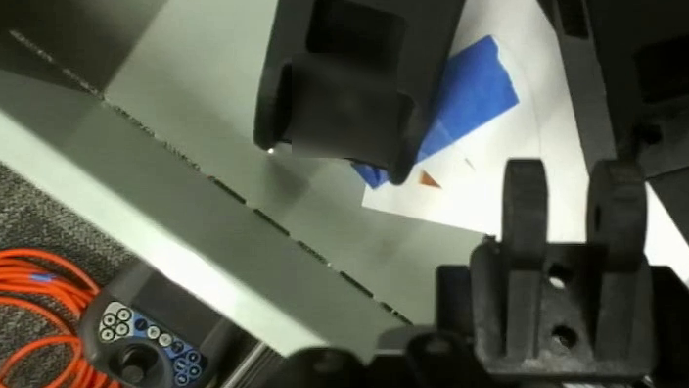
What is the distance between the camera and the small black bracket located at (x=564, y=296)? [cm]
14.6 cm.
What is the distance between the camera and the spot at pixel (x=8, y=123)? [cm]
18.4 cm.
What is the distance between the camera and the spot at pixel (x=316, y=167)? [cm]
24.2 cm.
